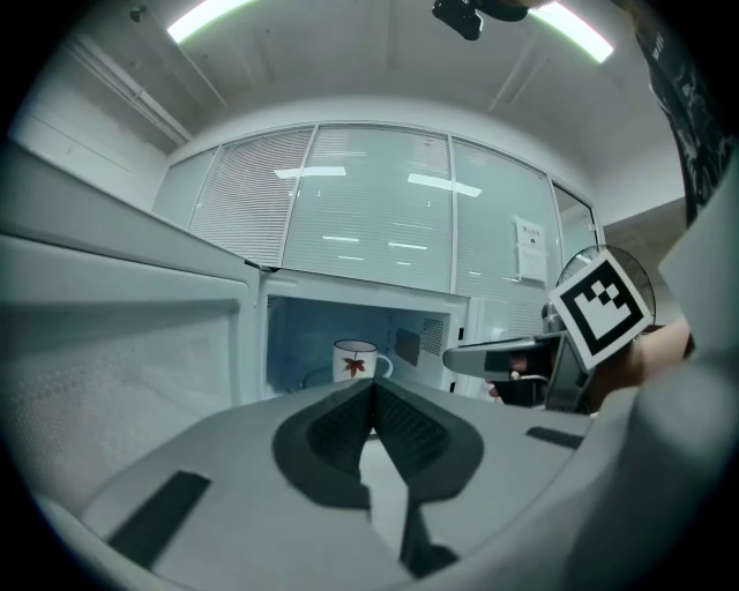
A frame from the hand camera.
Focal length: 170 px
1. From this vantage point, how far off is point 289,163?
The depth is 1.076 m.
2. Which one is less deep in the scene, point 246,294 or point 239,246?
Point 246,294 is in front.
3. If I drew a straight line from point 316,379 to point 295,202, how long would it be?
Just about 1.146 m.
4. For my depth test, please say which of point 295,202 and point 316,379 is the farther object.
Point 295,202, it's more distant.
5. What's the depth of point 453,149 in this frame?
Somewhere near 1.064 m.
